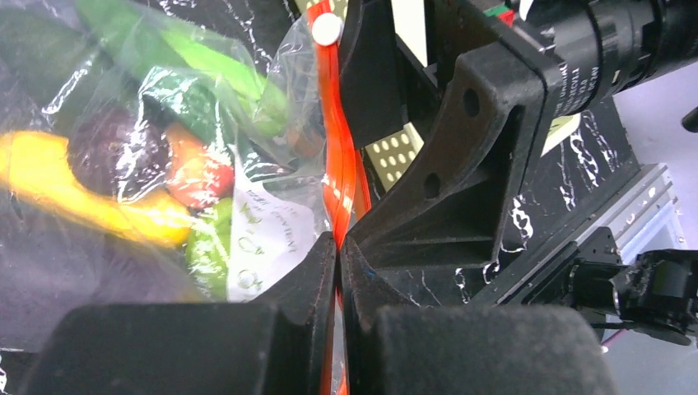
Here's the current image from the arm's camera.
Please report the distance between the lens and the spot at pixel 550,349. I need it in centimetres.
Around 3.1 centimetres.
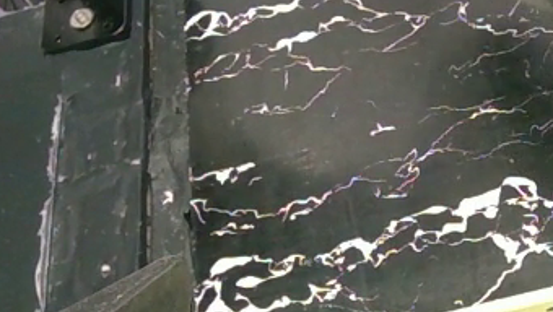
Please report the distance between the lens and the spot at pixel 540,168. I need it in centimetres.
Around 40.4 centimetres.
